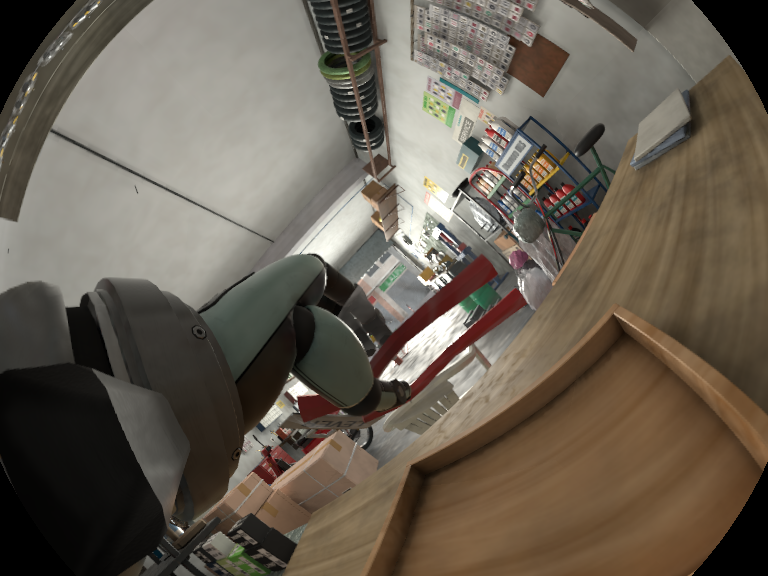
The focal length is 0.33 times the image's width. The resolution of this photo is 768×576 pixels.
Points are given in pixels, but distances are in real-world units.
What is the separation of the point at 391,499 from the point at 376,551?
16.8cm

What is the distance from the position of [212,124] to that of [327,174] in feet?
9.81

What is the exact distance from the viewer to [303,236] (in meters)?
5.14

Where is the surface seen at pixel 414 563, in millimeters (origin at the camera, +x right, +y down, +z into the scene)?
(33, 297, 156)

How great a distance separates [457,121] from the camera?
6.920 feet

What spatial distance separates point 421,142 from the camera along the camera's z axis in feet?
9.68

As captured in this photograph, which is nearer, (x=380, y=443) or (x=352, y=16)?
(x=352, y=16)

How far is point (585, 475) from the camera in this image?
11.8 centimetres

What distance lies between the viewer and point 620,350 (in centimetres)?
18.0

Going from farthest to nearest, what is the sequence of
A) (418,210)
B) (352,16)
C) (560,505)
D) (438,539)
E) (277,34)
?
(418,210)
(277,34)
(352,16)
(438,539)
(560,505)

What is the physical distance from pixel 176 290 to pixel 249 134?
9.489ft

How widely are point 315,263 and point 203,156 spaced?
3.48 metres

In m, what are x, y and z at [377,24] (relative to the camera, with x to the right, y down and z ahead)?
(-0.060, -2.426, 1.432)

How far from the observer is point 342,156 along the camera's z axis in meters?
4.78

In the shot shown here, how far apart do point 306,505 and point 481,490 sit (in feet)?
4.19

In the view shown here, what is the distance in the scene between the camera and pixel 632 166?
35.1 centimetres

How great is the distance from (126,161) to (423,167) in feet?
12.86

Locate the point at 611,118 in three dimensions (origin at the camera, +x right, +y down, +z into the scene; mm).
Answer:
(1417, -1056, 862)

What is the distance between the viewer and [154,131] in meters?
1.47

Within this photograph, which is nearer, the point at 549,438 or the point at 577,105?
the point at 549,438

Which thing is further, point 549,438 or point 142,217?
point 142,217

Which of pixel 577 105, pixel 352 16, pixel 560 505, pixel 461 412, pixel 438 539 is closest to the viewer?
pixel 560 505

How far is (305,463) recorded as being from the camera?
3.456ft
